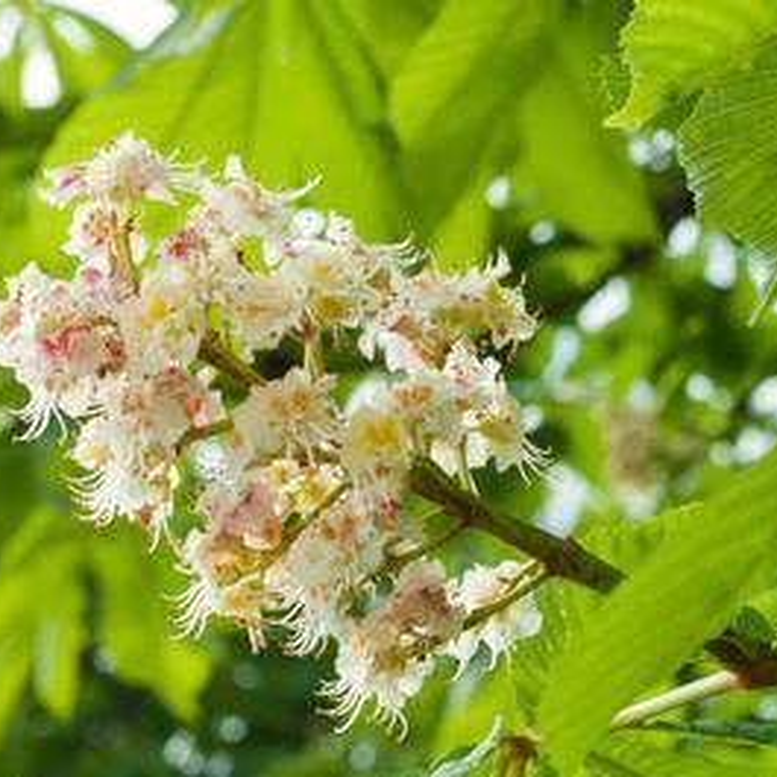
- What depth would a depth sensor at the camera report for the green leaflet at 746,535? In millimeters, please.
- About 660 mm.
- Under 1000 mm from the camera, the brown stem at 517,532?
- Yes.
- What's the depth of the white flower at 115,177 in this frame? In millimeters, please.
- About 808 mm.
